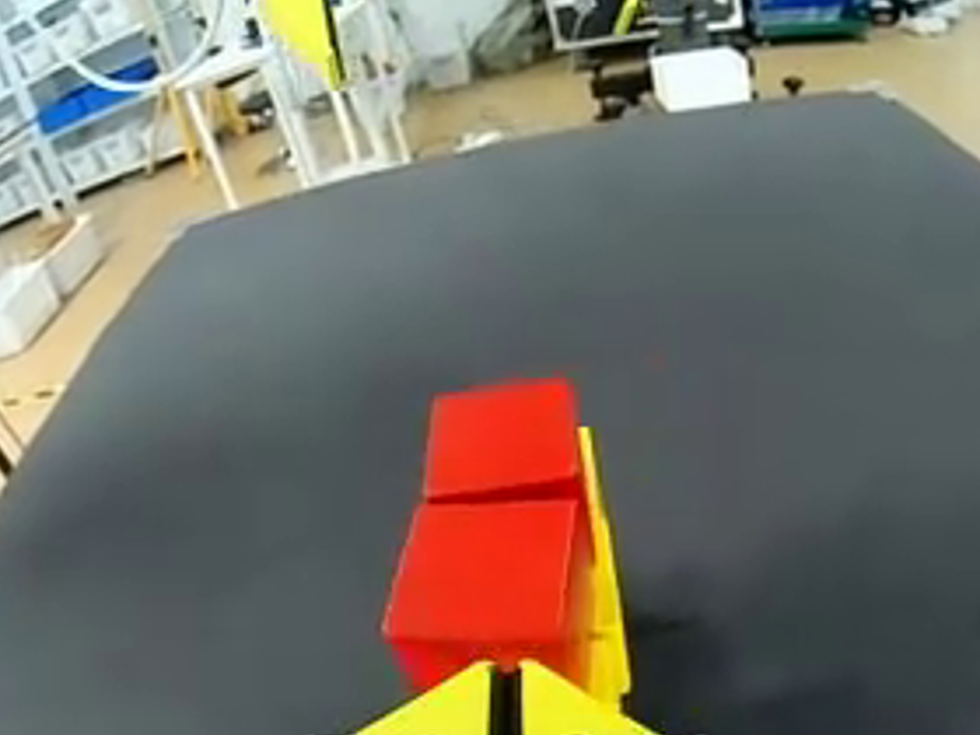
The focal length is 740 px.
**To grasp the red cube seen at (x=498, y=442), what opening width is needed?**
3.0 cm.

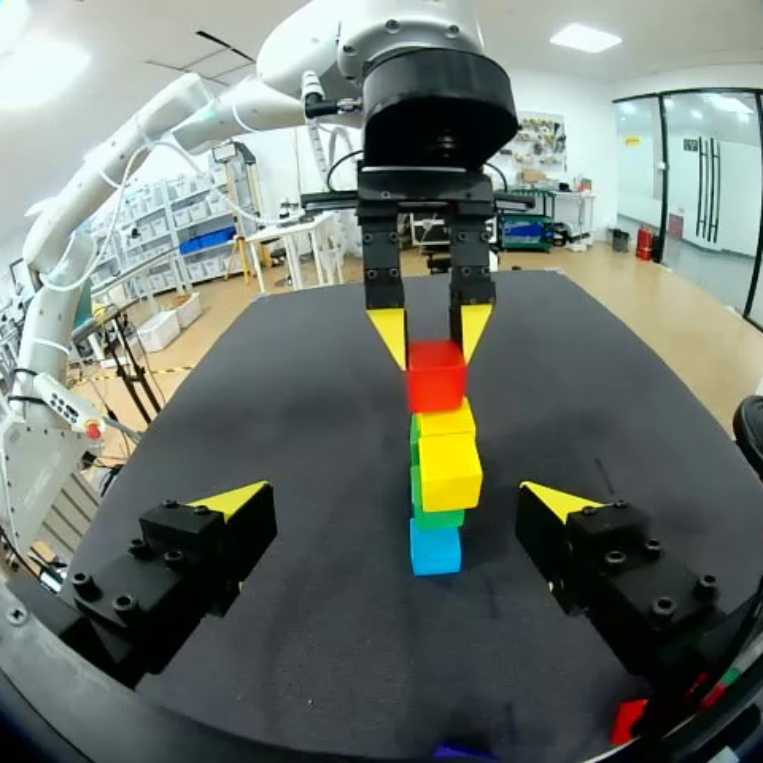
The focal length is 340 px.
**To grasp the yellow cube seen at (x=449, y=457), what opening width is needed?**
2.9 cm.

